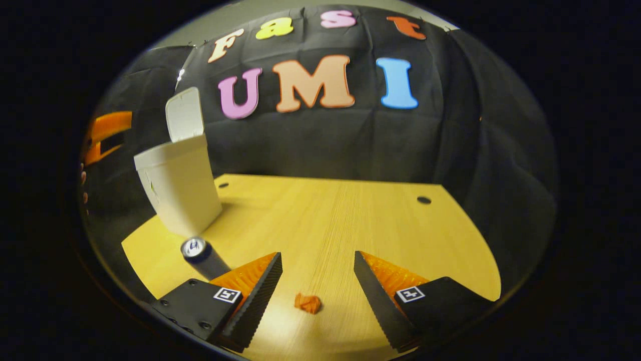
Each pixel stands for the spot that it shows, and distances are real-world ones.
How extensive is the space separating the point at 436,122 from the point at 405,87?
0.619 ft

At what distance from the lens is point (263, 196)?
526 millimetres

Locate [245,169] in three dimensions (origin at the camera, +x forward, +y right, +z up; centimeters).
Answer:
(76.9, -35.4, 15.5)

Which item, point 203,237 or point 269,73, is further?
point 269,73

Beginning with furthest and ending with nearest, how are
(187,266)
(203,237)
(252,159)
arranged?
1. (252,159)
2. (203,237)
3. (187,266)

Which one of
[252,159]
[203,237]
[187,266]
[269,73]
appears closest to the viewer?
[187,266]

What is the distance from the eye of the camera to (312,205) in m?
0.462

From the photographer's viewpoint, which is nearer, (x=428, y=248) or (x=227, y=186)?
(x=428, y=248)

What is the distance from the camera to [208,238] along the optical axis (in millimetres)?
327

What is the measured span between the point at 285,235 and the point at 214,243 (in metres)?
0.172

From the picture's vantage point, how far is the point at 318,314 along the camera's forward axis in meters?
0.176

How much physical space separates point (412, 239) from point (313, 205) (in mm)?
277

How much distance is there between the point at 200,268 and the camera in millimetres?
158

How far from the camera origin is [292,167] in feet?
2.292

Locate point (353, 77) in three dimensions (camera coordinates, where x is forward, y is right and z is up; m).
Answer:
(0.459, 0.140, 0.507)

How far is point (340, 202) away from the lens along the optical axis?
0.473m

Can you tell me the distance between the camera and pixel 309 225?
0.374 m

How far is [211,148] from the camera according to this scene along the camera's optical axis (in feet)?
2.471

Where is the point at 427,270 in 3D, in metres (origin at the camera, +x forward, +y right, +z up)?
(0.218, 0.202, -0.152)

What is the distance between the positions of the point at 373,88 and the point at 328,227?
57.1 cm

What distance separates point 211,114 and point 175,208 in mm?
695

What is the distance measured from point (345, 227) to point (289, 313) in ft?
0.792
